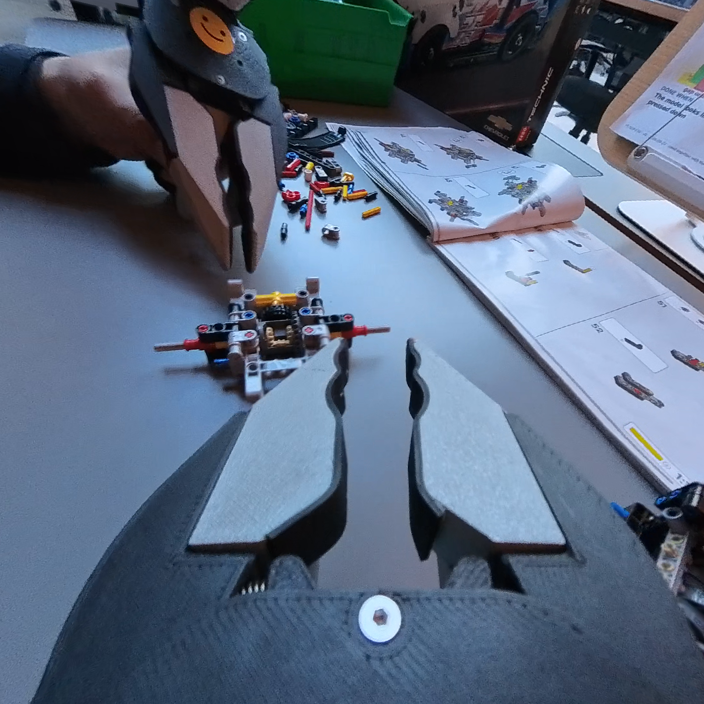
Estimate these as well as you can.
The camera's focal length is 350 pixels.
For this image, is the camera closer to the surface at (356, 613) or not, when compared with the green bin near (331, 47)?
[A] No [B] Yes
B

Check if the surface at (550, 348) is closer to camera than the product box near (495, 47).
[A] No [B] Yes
B

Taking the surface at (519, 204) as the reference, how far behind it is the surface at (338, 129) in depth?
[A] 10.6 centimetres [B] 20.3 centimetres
A

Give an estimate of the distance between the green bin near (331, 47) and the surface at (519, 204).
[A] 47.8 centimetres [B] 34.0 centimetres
B

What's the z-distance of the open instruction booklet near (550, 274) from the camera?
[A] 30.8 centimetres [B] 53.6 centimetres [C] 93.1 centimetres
A

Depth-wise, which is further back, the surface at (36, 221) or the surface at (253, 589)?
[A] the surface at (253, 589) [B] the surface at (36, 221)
B

